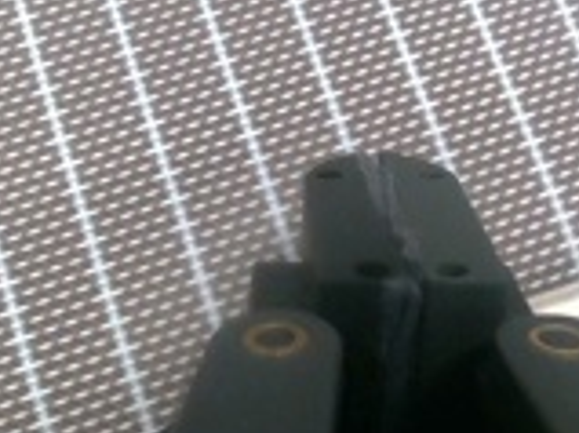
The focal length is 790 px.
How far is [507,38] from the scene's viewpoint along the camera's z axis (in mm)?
120

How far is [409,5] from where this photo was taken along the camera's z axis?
121 millimetres

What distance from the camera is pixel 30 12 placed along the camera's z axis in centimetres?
12.1

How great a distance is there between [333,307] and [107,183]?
4.6cm

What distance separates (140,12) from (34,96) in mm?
20

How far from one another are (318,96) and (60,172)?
0.038 m

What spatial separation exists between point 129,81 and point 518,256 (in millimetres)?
61

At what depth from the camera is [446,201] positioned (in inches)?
3.70

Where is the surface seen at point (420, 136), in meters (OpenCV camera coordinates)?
(0.019, -0.011, 0.115)

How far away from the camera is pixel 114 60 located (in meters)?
0.119

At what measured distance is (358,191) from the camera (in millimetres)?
96

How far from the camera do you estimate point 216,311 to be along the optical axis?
109 mm

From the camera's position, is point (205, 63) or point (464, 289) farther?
point (205, 63)

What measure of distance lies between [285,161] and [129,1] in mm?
34

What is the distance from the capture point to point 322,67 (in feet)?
0.388

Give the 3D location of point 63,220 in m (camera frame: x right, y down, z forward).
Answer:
(-0.031, 0.001, 0.112)

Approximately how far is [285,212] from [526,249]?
3.4 cm

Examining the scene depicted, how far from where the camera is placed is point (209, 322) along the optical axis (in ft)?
0.355

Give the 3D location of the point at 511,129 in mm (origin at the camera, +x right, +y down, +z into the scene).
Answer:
(32, -13, 116)
